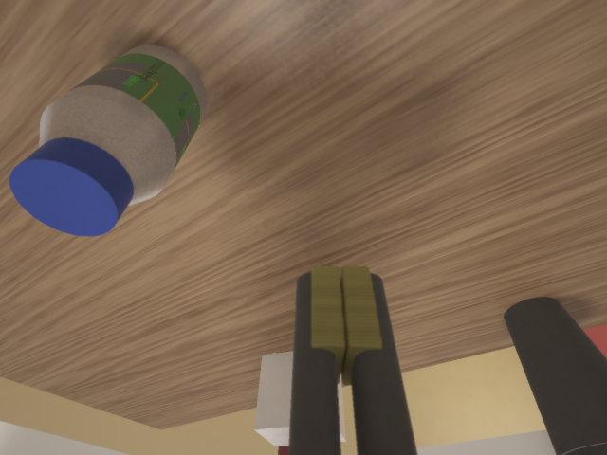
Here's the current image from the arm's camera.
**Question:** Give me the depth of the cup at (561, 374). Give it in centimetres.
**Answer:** 23.7 centimetres.

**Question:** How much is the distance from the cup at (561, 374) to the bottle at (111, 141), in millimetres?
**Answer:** 316 millimetres.

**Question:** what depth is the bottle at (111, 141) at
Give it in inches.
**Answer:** 4.1 inches.

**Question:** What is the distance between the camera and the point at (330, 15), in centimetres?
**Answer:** 14.3 centimetres.

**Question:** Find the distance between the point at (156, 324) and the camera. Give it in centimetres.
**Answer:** 32.1 centimetres.

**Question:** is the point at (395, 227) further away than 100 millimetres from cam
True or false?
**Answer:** True.

